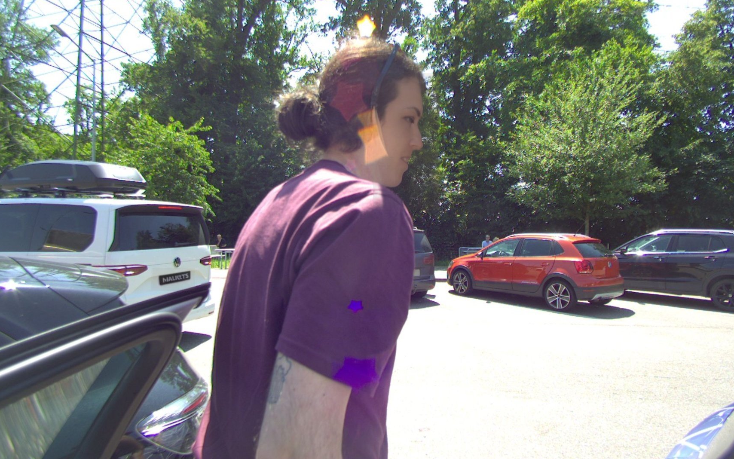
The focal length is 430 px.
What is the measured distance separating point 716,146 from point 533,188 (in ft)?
34.6

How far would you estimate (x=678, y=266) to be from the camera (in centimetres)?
912

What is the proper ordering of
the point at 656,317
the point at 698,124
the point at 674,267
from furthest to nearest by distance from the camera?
the point at 698,124, the point at 674,267, the point at 656,317

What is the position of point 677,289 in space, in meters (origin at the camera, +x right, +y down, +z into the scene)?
(6.96, 1.24, 9.13)

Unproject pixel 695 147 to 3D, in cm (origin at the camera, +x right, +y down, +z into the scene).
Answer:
(1575, -362, 1963)

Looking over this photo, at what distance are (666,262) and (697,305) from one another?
39.4 inches

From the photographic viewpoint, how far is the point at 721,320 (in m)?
7.33

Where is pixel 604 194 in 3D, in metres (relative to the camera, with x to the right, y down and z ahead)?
(9.56, -1.27, 16.19)

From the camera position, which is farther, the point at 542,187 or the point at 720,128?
the point at 720,128

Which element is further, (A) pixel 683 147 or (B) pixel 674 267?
(A) pixel 683 147

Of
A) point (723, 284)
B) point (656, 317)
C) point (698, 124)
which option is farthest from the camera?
point (698, 124)

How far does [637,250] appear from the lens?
972 cm

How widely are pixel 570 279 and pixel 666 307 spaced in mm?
2318

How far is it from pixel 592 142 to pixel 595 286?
9641mm

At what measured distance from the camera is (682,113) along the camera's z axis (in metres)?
22.3

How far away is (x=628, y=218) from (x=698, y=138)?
21.2 ft

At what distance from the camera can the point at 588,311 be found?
808cm

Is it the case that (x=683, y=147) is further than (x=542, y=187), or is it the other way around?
(x=683, y=147)

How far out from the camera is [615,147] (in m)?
16.3

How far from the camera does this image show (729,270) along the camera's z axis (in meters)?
8.44

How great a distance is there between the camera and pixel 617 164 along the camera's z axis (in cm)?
1564

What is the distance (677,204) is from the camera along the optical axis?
22867 mm

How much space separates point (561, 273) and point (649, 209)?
15078 mm
